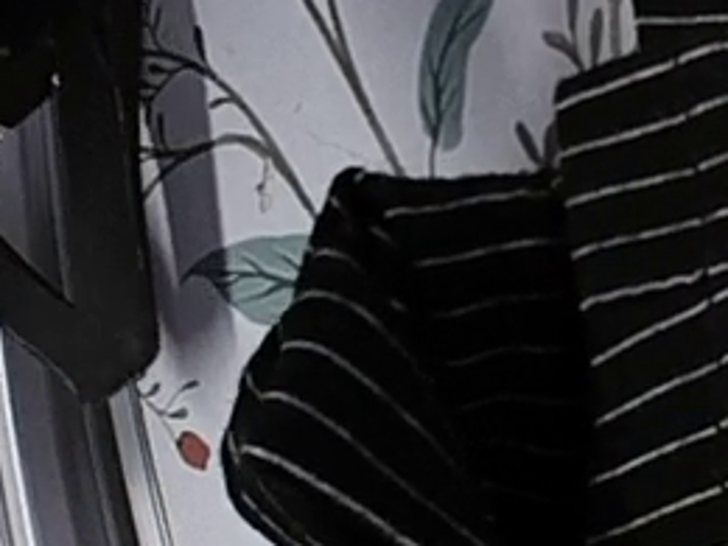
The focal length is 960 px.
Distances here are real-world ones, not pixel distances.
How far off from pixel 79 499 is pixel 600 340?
0.146 meters

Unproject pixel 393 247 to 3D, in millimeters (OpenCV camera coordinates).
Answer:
(3, -3, 100)

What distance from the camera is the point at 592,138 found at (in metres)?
0.091

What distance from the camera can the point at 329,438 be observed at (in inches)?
3.48

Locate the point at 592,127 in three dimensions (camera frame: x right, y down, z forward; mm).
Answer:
(22, -14, 91)

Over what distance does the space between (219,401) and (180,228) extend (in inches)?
1.20

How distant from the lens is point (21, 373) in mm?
202

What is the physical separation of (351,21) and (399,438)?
0.232 ft

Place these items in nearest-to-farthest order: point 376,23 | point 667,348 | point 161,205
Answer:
1. point 667,348
2. point 376,23
3. point 161,205

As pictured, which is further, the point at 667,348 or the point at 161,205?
the point at 161,205

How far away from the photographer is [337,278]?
9.8 cm

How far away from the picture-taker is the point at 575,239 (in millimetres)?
91

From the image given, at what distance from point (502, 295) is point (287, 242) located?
0.170 feet

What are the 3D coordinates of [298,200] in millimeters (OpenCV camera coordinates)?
(-10, -11, 140)

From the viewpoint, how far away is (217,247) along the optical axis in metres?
0.153

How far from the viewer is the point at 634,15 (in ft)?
0.328

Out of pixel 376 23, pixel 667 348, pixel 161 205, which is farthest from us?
pixel 161 205

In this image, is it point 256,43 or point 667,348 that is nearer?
point 667,348

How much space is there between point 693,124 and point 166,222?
0.101m

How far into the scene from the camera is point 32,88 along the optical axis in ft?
0.524

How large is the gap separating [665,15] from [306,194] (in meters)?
0.062

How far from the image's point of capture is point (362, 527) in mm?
85
